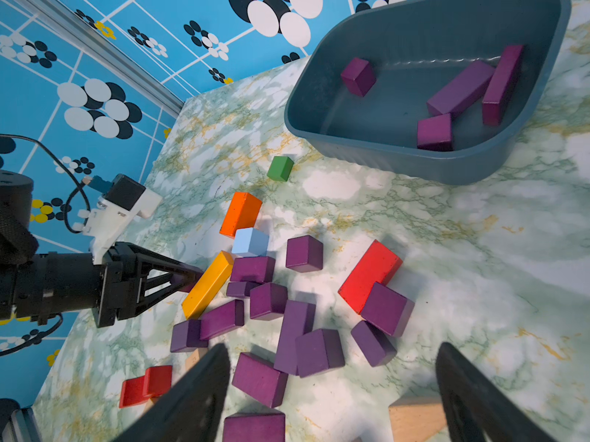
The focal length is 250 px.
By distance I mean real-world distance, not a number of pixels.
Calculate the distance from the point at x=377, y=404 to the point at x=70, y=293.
~12.2 in.
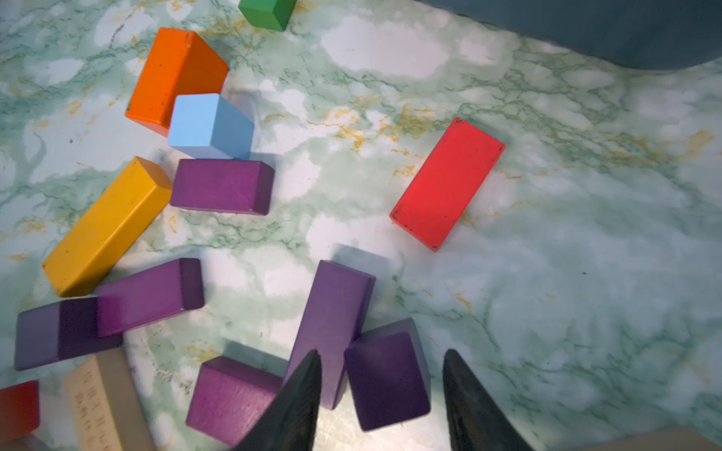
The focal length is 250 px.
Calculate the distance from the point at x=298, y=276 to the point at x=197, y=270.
~2.5 in.
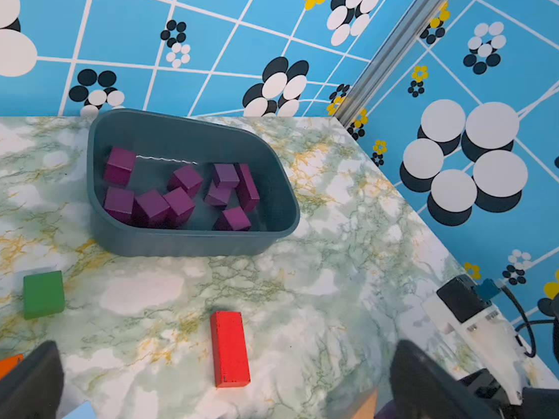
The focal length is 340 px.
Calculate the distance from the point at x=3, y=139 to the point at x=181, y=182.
~8.2 in.
